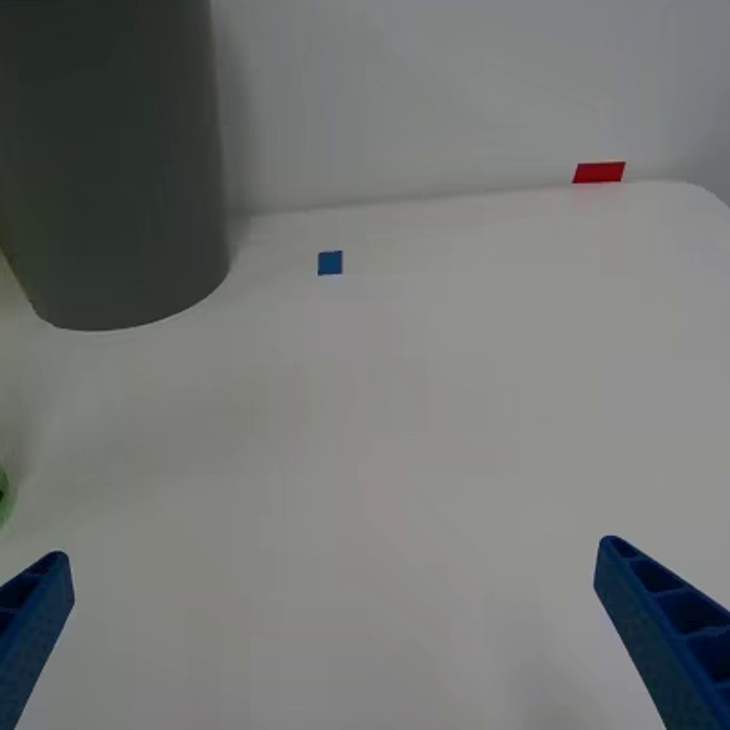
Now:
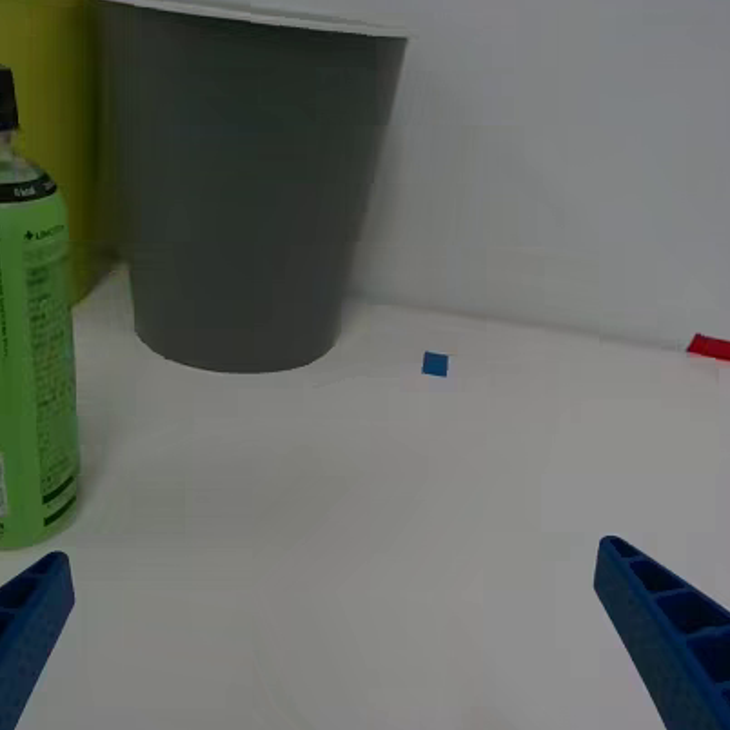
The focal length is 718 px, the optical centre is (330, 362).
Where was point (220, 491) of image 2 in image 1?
[142, 446]
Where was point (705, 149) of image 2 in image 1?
out of view
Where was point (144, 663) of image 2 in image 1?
[99, 624]
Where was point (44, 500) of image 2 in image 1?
out of view
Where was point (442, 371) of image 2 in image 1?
[337, 269]
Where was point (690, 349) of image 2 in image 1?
[576, 180]
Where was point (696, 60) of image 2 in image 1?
out of view
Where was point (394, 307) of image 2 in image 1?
[284, 215]
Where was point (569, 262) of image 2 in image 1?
[439, 126]
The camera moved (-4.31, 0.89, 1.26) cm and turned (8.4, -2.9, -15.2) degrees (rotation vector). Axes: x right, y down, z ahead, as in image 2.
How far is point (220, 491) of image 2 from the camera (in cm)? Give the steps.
In image 1: (142, 446)
Lens distortion: small
With the camera's turn undone = (142, 446) rotated by (-8.4, 2.9, 15.2) degrees = (147, 504)
Disparity in x = 147 - 220 = -73 px
Pixels from centre = 147 - 330 = -183 px
Depth = (focal length × move right - pixels from centre × move ahead) / disparity = (718 × (-4.31) - (-183) × 1.26) / (-73) = (-3094.58 - (-230.58)) / (-73) = -2864 / (-73) = 39.2 cm
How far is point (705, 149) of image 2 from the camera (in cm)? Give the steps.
In image 1: out of view, so can't triangulate
Depth ≈ 55.5 cm
